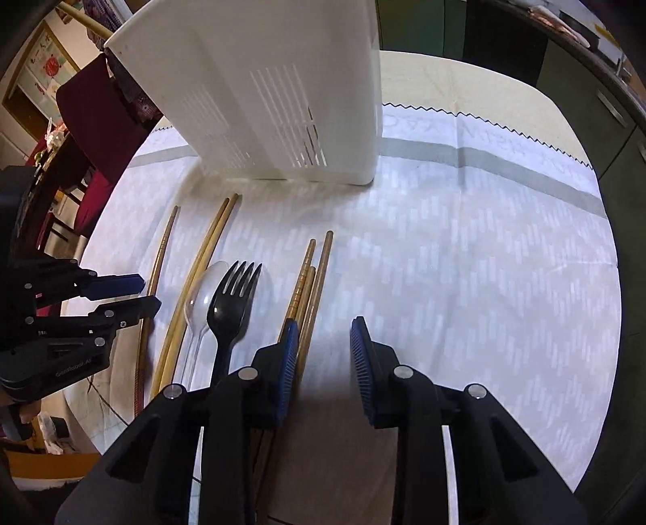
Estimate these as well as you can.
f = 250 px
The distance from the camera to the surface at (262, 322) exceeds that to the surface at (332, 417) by 2.6 centimetres.
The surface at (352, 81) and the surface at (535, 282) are 15.5 centimetres apart.
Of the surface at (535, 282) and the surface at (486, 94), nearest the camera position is the surface at (535, 282).
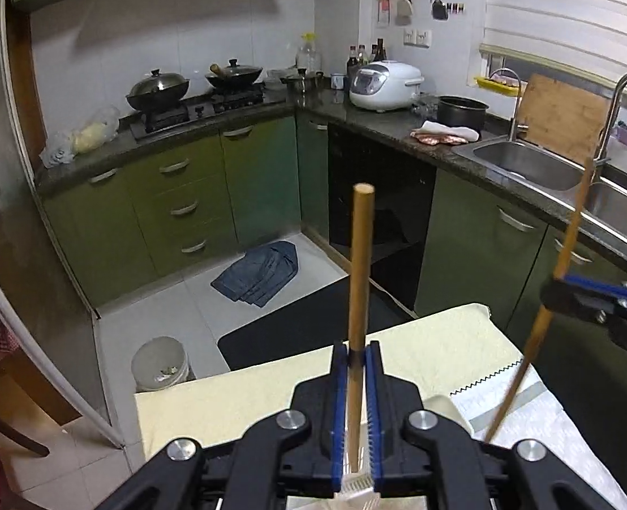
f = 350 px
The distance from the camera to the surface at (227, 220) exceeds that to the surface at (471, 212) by 78.7 centimetres.
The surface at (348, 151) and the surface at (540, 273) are 86.9 centimetres apart.
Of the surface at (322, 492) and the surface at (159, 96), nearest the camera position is the surface at (322, 492).
